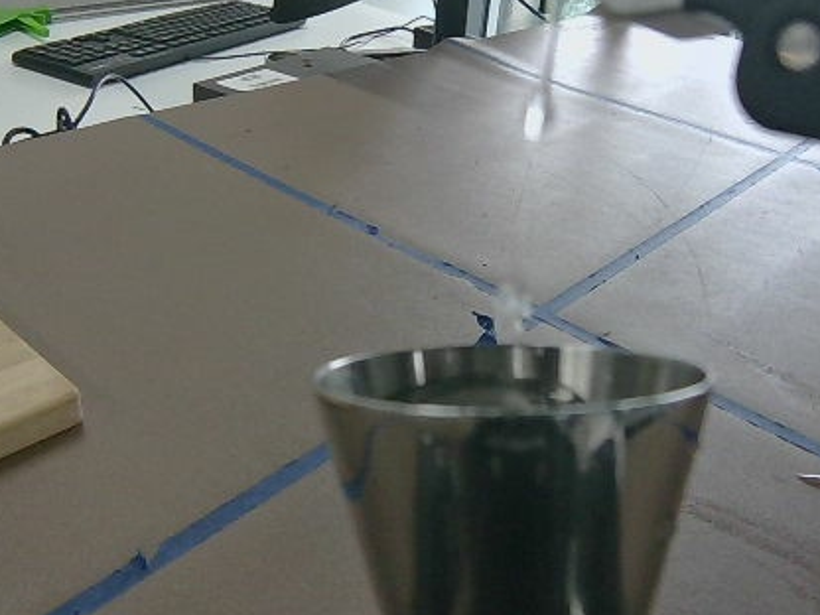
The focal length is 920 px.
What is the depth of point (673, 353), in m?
0.51
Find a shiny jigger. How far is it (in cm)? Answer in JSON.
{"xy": [513, 476], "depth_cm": 9.1}
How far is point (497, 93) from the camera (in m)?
0.90
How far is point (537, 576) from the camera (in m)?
0.09
